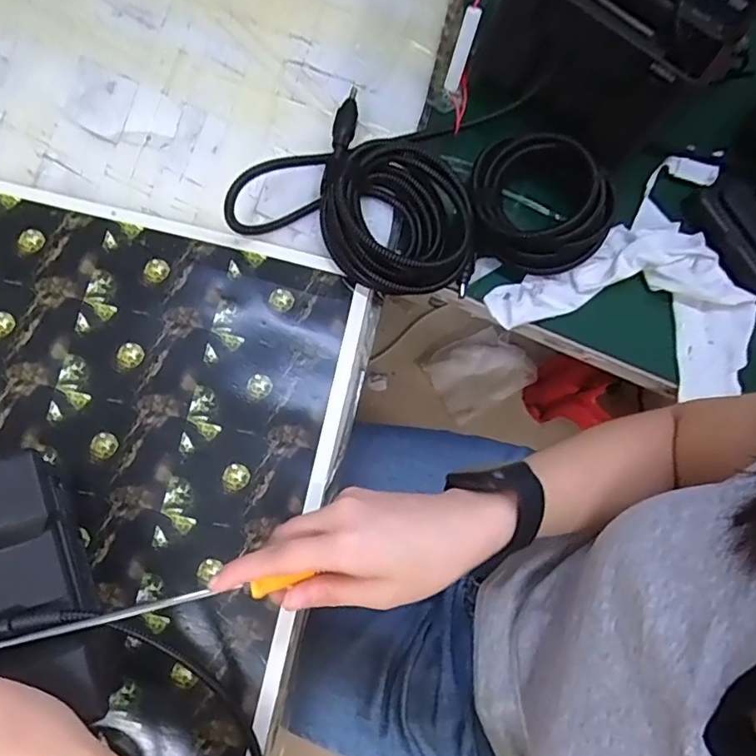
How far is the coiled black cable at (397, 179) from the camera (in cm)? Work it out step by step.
Edge pixels: (239, 174), (603, 240)
Real span ≈ 29.2 cm
Apparent span = √((603 - 239)² + (240 - 174)²) = 370 px
Focal length ≈ 550 px
Distance from the camera = focal length · real span / apparent span = 550 · 29.2 / 370 = 43.4 cm
